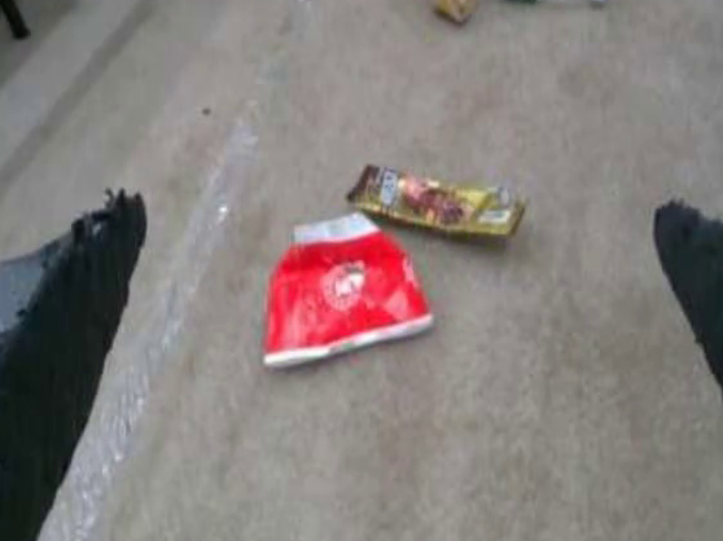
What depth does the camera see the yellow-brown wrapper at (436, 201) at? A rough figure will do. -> 71 cm, roughly.
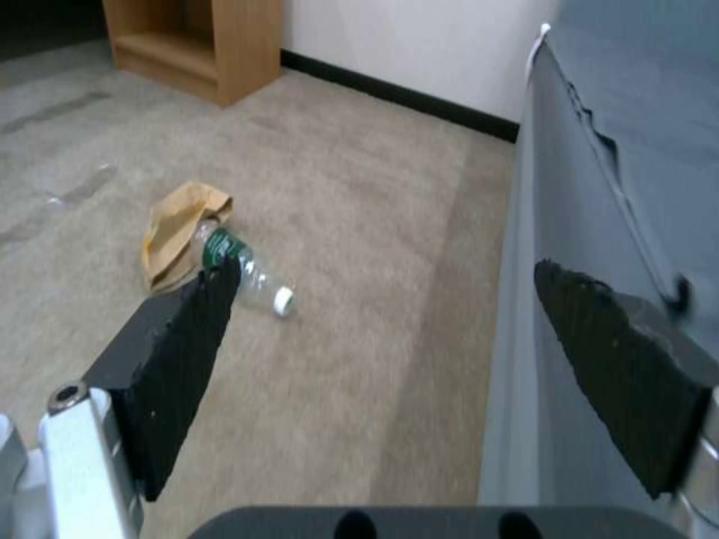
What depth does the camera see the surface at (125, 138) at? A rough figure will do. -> 86 cm, roughly.
